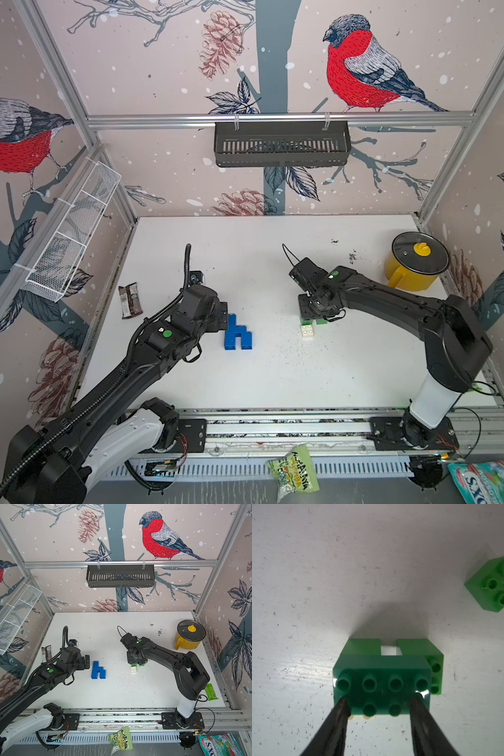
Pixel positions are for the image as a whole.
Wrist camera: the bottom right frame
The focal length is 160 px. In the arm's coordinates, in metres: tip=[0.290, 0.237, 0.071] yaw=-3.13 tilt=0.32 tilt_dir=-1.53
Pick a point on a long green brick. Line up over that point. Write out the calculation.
Long green brick: at (382, 671)
Where the gripper would land: (380, 701)
Gap right in the image ≈ 0.001 m
Gap up in the image ≈ 0.018 m
Image right, in the arm's axes = (cos(yaw), sin(yaw)) = (cos(-3.13), sin(-3.13)) = (-1.000, -0.012)
Image up, in the arm's axes = (-sin(yaw), cos(yaw)) = (0.012, -1.000)
Move = gap right · image right + gap up · image up = 0.001 · (-1.000, -0.012) + 0.018 · (0.012, -1.000) = (-0.001, -0.018) m
Target = tip + move = (0.290, 0.237) + (-0.001, -0.018) = (0.289, 0.219) m
Distance to move = √((-0.001)² + (-0.018)²) = 0.018 m
Lined up to begin with (within 0.02 m)? 0.018 < 0.02, so yes
